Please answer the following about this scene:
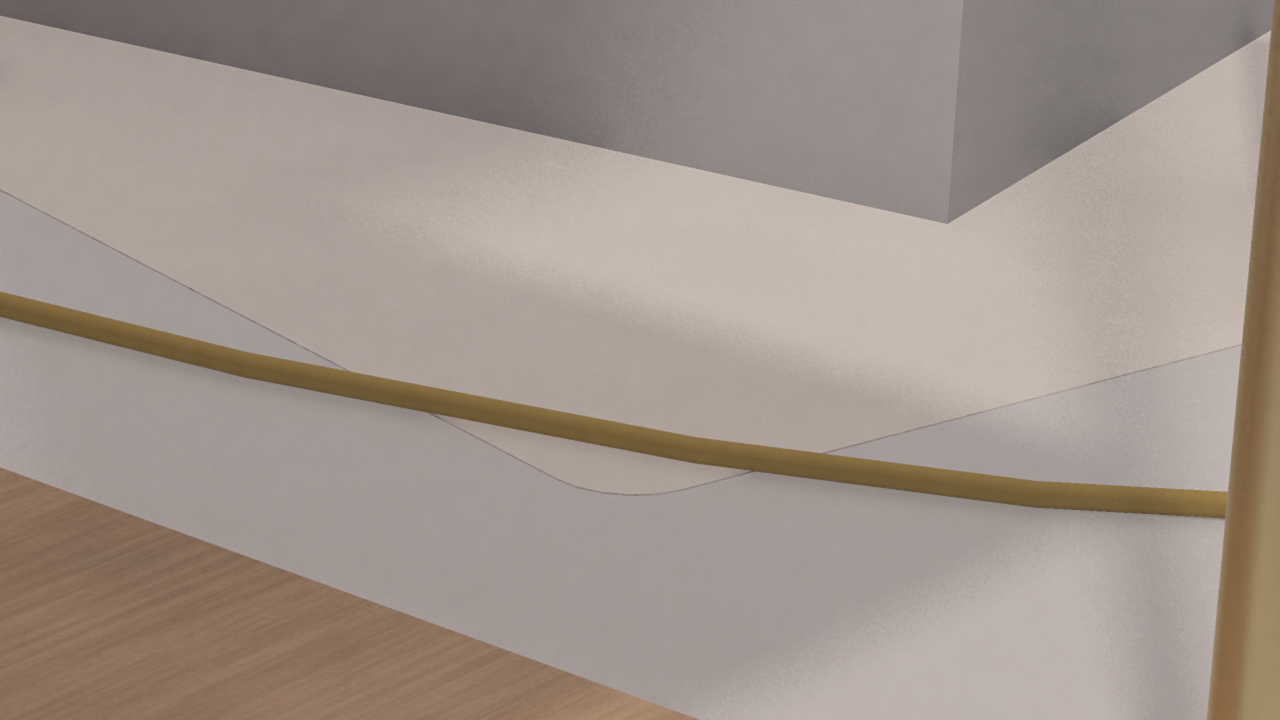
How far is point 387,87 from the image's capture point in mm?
838

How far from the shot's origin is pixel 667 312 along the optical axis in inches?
29.50

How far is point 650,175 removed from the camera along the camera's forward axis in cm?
80.9

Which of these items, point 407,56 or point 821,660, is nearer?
point 821,660

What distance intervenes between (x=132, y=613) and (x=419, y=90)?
251 mm

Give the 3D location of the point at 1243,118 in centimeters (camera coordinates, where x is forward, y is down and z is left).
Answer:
(85.2, -4.1, -10.2)

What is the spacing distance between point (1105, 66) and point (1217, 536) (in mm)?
175

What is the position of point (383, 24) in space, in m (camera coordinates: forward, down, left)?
(0.835, -0.055, 0.042)

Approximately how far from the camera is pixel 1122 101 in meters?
0.847

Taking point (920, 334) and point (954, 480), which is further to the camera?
point (920, 334)

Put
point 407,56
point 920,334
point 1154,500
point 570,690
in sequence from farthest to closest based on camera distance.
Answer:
1. point 407,56
2. point 920,334
3. point 1154,500
4. point 570,690

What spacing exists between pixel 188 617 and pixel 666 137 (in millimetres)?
235

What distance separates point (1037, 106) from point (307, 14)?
0.124 meters

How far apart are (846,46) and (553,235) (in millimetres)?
56

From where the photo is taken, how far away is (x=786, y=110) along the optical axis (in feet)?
2.630

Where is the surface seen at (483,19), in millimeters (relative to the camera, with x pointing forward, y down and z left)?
(825, -56, 26)

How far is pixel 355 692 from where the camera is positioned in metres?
0.579

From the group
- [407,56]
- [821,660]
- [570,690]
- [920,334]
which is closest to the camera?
[570,690]

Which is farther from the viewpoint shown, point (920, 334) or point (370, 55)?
point (370, 55)

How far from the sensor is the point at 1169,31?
859 mm

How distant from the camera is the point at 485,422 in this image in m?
0.703

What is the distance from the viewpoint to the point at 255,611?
0.599 metres

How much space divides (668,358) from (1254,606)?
221 mm
